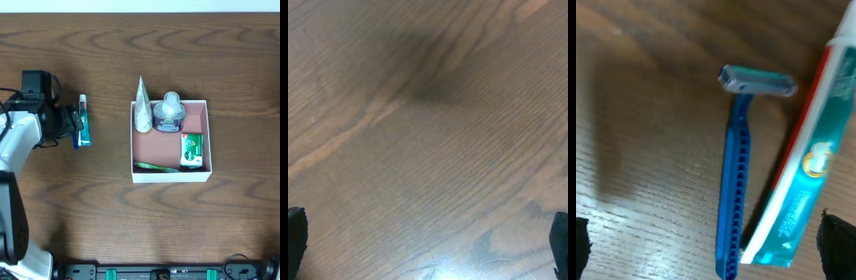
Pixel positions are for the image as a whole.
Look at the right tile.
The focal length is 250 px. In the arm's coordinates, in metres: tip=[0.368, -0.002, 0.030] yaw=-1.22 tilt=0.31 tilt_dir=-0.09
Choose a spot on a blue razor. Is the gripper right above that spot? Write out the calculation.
Blue razor: pixel (734, 186)
Going straight down, the gripper lands at: (685, 189)
Error right in the picture: about 0.026 m
Error up in the picture: about 0.003 m
Picture right, in the arm's axes = (cos(yaw), sin(yaw)) = (cos(-1.22), sin(-1.22)) = (0.344, -0.939)
Picture up, in the arm's axes = (-sin(yaw), cos(yaw)) = (0.939, 0.344)
Move = error right * picture right + error up * picture up = 0.026 * (0.344, -0.939) + 0.003 * (0.939, 0.344) = (0.012, -0.023) m
New position = tip + move = (0.368, -0.002) + (0.012, -0.023) = (0.380, -0.025) m
Distance to move = sqrt(0.012^2 + (-0.023)^2) = 0.026 m
Lined up (within 0.02 m)? 0.026 >= 0.02, so no
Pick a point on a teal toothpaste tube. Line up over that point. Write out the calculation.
Teal toothpaste tube: pixel (813, 155)
Going straight down, the gripper lands at: (685, 189)
Error right in the picture: about 0.060 m
Error up in the picture: about 0.022 m
Picture right, in the arm's axes = (cos(yaw), sin(yaw)) = (cos(-1.22), sin(-1.22)) = (0.344, -0.939)
Picture up, in the arm's axes = (-sin(yaw), cos(yaw)) = (0.939, 0.344)
Move = error right * picture right + error up * picture up = 0.060 * (0.344, -0.939) + 0.022 * (0.939, 0.344) = (0.041, -0.049) m
New position = tip + move = (0.368, -0.002) + (0.041, -0.049) = (0.409, -0.051) m
Distance to move = sqrt(0.041^2 + (-0.049)^2) = 0.064 m
Already lined up (within 0.02 m)? 0.064 >= 0.02, so no
